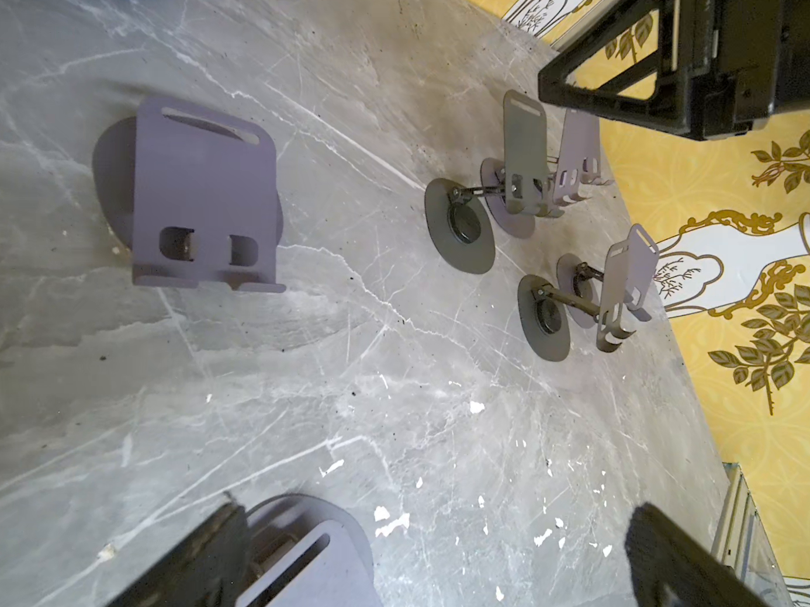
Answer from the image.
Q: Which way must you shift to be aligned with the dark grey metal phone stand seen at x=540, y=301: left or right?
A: right
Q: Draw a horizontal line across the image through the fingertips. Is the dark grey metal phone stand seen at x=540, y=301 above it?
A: yes
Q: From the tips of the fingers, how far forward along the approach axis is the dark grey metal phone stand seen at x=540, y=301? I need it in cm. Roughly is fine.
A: ~28 cm
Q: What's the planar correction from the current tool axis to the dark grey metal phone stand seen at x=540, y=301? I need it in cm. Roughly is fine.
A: 11 cm right; 8 cm down
